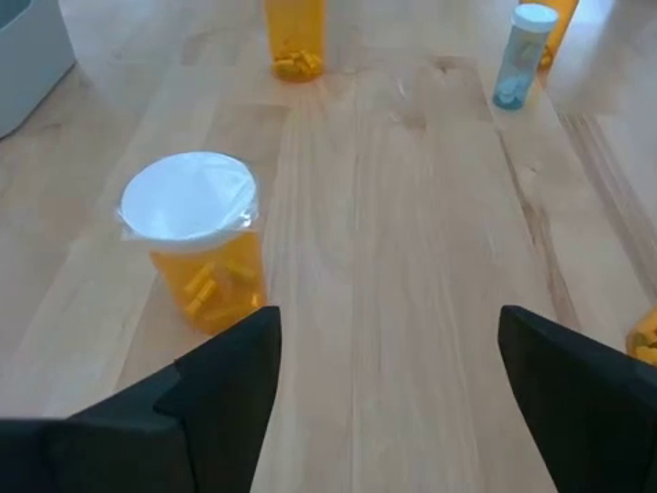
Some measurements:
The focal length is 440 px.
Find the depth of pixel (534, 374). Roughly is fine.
9 cm.

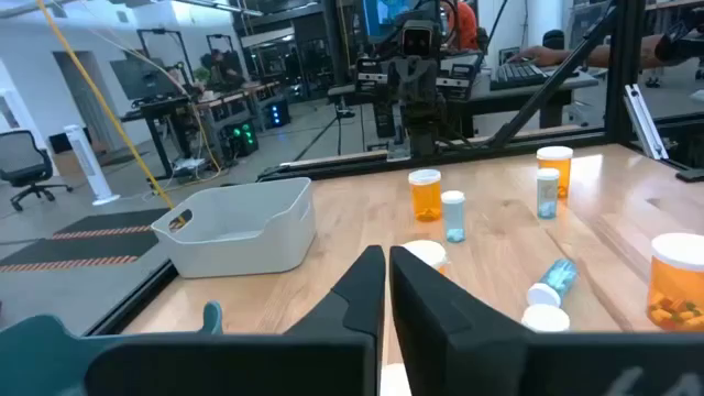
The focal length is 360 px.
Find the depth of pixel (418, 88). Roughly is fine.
53 cm.

